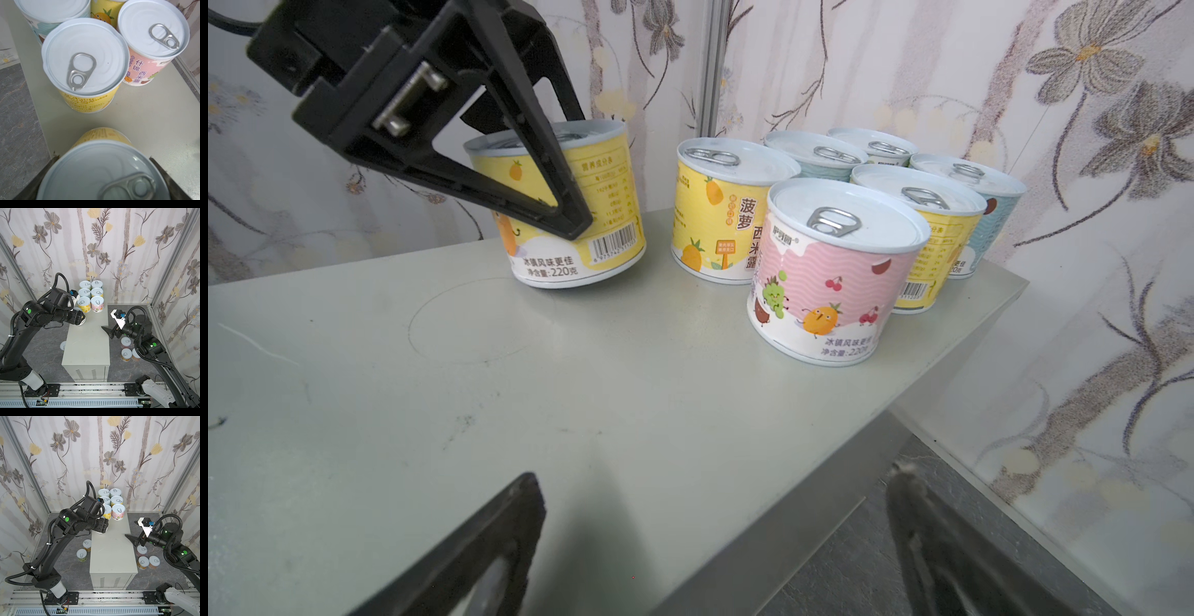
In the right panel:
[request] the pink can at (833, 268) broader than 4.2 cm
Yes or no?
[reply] yes
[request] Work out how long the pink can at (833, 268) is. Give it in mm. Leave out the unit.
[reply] 97
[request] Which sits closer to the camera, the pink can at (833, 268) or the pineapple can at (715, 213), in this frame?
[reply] pink can
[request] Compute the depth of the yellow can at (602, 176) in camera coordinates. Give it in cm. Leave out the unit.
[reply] 16.2
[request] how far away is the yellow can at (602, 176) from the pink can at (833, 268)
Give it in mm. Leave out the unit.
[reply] 111
